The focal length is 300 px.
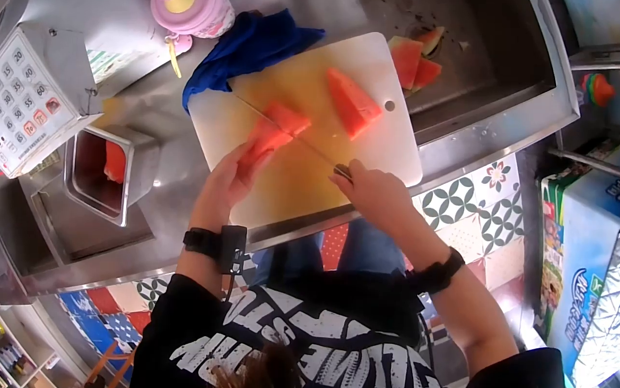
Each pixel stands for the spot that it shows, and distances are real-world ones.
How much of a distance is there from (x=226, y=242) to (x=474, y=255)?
159.9 cm

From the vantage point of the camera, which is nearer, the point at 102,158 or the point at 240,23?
the point at 240,23

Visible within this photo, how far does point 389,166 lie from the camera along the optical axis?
53.9 cm

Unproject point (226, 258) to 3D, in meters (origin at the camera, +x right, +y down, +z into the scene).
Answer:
(-0.113, 0.090, 0.392)

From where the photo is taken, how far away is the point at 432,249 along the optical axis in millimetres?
352

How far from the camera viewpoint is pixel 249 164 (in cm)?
47.2

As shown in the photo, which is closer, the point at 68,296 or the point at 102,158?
the point at 102,158

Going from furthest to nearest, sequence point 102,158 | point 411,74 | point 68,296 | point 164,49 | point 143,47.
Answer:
point 68,296, point 411,74, point 102,158, point 164,49, point 143,47

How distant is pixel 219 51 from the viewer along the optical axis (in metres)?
0.454

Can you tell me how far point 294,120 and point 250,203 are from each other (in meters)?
0.220

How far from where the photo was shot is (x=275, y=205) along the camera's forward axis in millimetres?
590

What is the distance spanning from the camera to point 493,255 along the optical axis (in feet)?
5.189

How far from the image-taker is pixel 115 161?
0.480 meters

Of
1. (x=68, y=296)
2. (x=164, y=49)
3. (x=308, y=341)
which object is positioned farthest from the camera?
(x=68, y=296)

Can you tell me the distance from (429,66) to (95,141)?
830mm

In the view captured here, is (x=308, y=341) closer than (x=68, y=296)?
Yes

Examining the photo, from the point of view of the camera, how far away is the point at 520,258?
5.258 ft

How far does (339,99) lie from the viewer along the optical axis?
0.477m

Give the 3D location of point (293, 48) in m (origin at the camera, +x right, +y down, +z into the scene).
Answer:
(-0.027, -0.249, 0.468)

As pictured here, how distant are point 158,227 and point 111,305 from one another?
2.027m

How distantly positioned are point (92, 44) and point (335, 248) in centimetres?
61.8

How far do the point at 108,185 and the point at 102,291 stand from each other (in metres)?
2.082

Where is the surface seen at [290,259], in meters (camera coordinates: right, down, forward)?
(-0.040, 0.142, 0.628)
